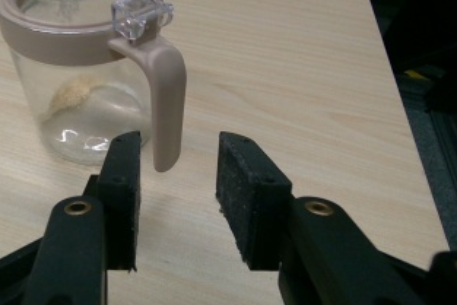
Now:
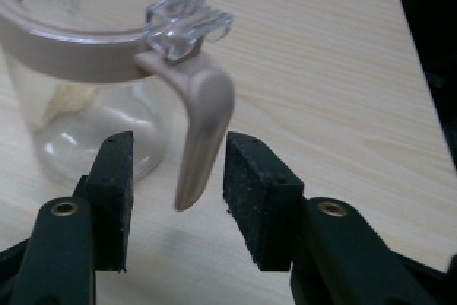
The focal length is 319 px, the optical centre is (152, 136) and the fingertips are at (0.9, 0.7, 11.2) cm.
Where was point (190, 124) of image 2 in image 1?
[151, 91]
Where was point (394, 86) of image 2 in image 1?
[359, 68]
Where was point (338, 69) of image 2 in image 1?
[306, 56]
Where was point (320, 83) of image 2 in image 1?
[290, 70]
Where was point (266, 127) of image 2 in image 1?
[241, 109]
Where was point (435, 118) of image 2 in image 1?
[397, 92]
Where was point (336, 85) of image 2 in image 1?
[304, 70]
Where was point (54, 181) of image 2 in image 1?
[57, 161]
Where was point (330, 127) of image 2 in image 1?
[298, 105]
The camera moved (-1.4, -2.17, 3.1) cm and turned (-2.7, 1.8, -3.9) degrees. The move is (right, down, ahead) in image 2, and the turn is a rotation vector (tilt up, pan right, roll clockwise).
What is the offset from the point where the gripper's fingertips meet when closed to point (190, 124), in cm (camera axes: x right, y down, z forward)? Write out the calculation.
Match in image 1: (151, 91)
Lens distortion: small
Without the rotation = (151, 91) rotated by (2.7, -1.8, 3.9) degrees = (145, 75)
Parallax in y = 75 - 124 = -49 px
Pixels from centre = 75 - 136 = -61 px
Depth = (focal length · move down - pixels from centre · move ahead) / parallax = (319 · (-2.17) - (-61) · 3.1) / (-49) = (-692.23 - (-189.1)) / (-49) = -503.13 / (-49) = 10.3 cm
Right of the camera = (x - centre x) · depth / focal length = (190 - 152) · 10.3 / 319 = 1.2 cm
Down from the camera = (y - centre y) · depth / focal length = (124 - 136) · 10.3 / 319 = -0.4 cm
Offset = (right, down, depth) - fingertips = (1.2, -0.4, 10.3) - (0.9, 0.7, 11.2) = (0.3, -1.1, -0.9) cm
Would closing now pinch that exact spot? maybe
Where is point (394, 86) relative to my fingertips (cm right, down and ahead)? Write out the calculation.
Match in image 1: (359, 68)
Lens distortion: small
Without the rotation = (359, 68) rotated by (2.7, -1.8, 3.9) degrees = (352, 67)
Parallax in x = 352 - 394 = -42 px
Pixels from centre = 352 - 152 = 200 px
Depth = (focal length · move right - pixels from centre · move ahead) / parallax = (319 · (-1.4) - 200 · 3.1) / (-42) = (-446.6 - 620) / (-42) = -1066.6 / (-42) = 25.4 cm
Right of the camera ≈ 19.5 cm
Down from the camera ≈ -4.1 cm
Offset = (right, down, depth) - fingertips = (19.5, -4.1, 25.4) - (0.9, 0.7, 11.2) = (18.6, -4.8, 14.2) cm
Would closing now pinch that exact spot? no
